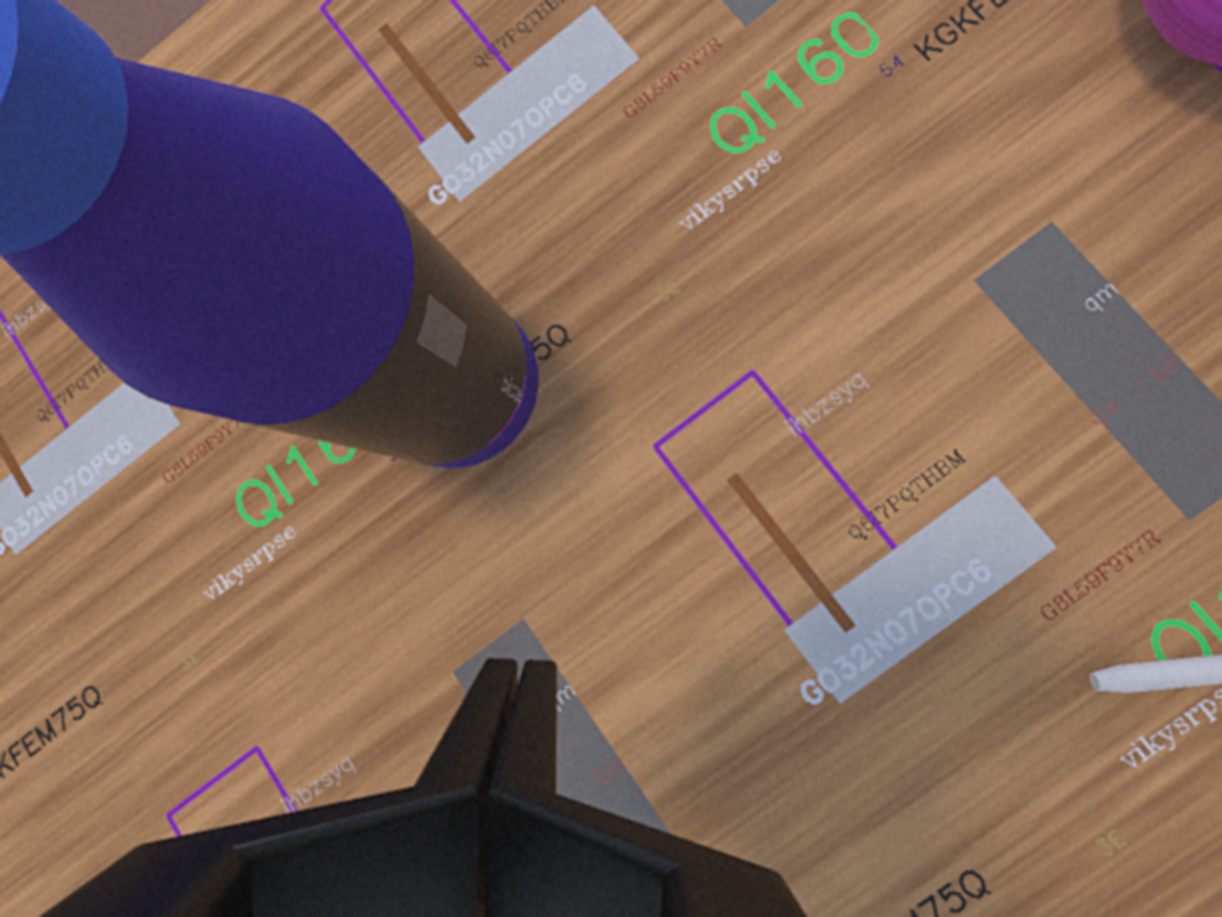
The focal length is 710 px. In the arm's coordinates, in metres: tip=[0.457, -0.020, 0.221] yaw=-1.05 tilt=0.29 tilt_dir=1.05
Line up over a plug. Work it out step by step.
Plug: pixel (1160, 675)
Where the gripper would land: (629, 618)
Offset right in the image ≈ 0.138 m
Offset up in the image ≈ -0.004 m
Image right, in the arm's axes = (cos(yaw), sin(yaw)) = (cos(-1.05), sin(-1.05)) = (0.498, -0.867)
Image up, in the arm's axes = (-sin(yaw), cos(yaw)) = (0.867, 0.498)
Move = offset right × image right + offset up × image up = 0.138 × (0.498, -0.867) + (-0.004) × (0.867, 0.498) = (0.065, -0.122) m
Target = tip + move = (0.457, -0.020) + (0.065, -0.122) = (0.522, -0.142) m
Distance to move = √(0.065² + (-0.122)²) = 0.138 m
Lined up before the move (within 0.02 m)? 0.138 ≥ 0.02, so no
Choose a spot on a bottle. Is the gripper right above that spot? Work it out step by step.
Bottle: pixel (243, 257)
Where the gripper would land: (629, 618)
Offset right in the image ≈ -0.041 m
Offset up in the image ≈ 0.061 m
Image right, in the arm's axes = (cos(yaw), sin(yaw)) = (cos(-1.05), sin(-1.05)) = (0.498, -0.867)
Image up, in the arm's axes = (-sin(yaw), cos(yaw)) = (0.867, 0.498)
Move = offset right × image right + offset up × image up = -0.041 × (0.498, -0.867) + 0.061 × (0.867, 0.498) = (0.032, 0.066) m
Target = tip + move = (0.457, -0.020) + (0.032, 0.066) = (0.489, 0.046) m
Distance to move = √(0.032² + 0.066²) = 0.073 m
Lined up (within 0.02 m)? 0.073 ≥ 0.02, so no
